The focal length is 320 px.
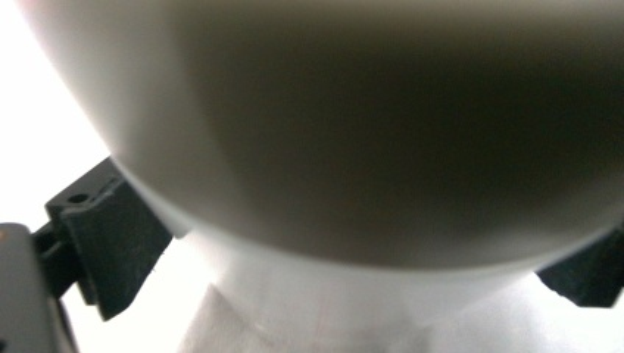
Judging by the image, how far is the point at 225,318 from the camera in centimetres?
10.9

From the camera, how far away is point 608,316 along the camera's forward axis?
114 millimetres

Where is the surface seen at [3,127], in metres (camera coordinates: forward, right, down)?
(0.155, -0.150, -0.024)

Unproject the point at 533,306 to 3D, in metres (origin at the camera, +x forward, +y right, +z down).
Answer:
(0.115, 0.080, 0.047)

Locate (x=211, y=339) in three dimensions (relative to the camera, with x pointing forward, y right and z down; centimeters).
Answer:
(10.7, -3.4, 5.4)

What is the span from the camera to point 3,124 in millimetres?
156

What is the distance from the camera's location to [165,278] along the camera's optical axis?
0.113 metres

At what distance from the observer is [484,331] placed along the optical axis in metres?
0.109

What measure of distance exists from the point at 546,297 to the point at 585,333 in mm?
14

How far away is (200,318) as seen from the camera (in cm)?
11.0

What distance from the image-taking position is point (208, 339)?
10.7 centimetres

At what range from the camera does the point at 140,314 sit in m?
0.109

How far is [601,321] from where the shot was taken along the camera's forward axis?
0.372 feet
